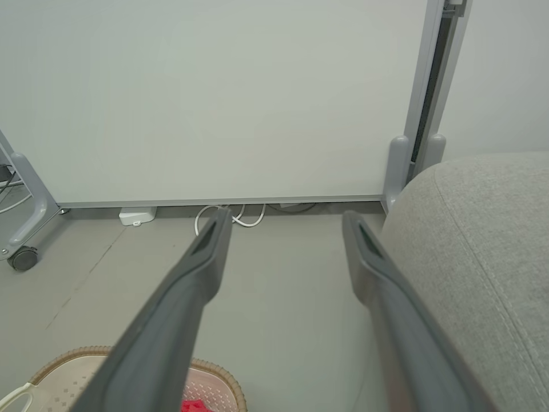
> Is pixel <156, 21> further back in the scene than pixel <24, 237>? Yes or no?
no
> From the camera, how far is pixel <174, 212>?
about 86 centimetres
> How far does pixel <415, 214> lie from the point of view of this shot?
about 31 centimetres
